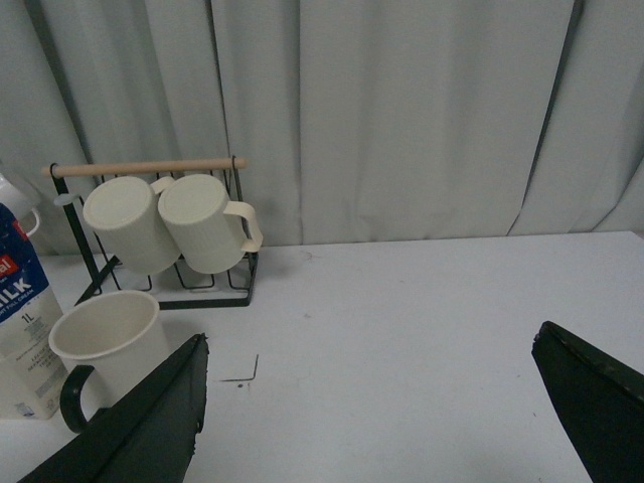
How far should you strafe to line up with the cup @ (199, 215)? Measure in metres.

0.140 metres to the left

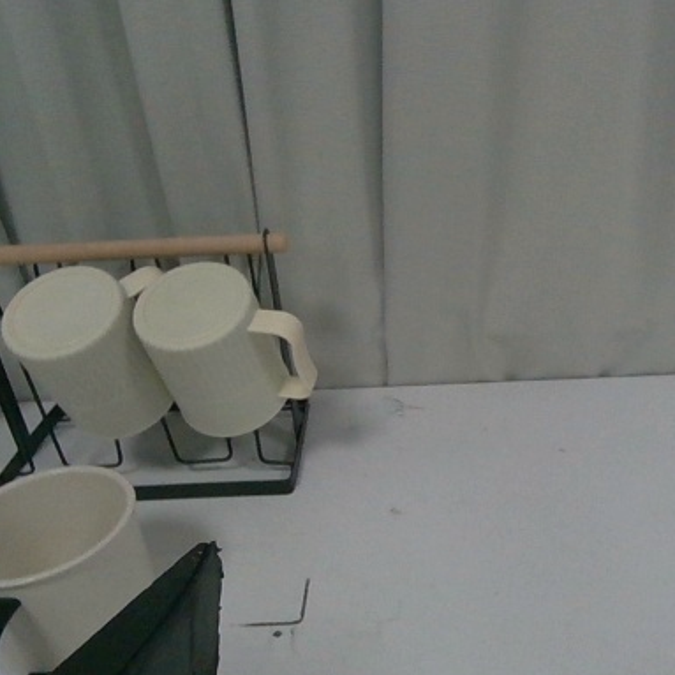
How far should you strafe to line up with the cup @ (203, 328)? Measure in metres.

0.142 metres to the left

